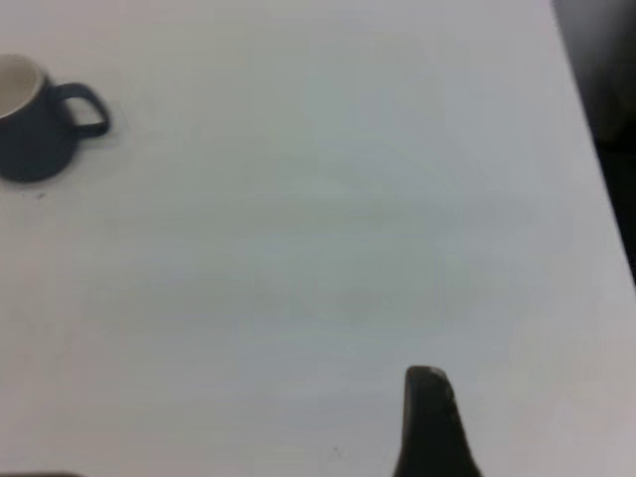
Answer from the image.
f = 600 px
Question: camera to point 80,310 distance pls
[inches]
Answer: 20 in

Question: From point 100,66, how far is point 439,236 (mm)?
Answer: 396 mm

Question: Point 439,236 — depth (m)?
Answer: 0.53 m

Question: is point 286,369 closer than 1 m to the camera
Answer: yes

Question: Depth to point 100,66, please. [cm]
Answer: 64 cm

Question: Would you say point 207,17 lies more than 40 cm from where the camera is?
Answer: yes

